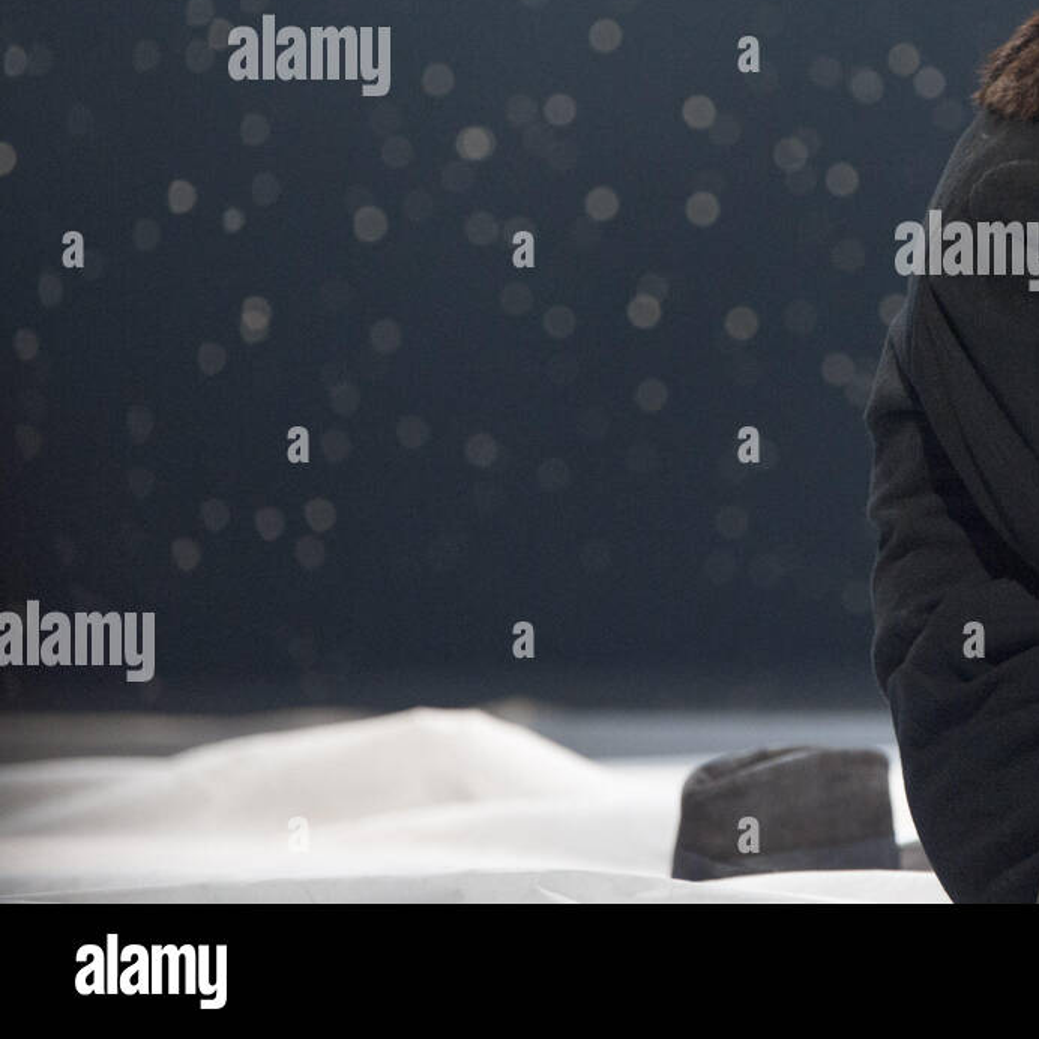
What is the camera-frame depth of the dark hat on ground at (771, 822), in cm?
582.3
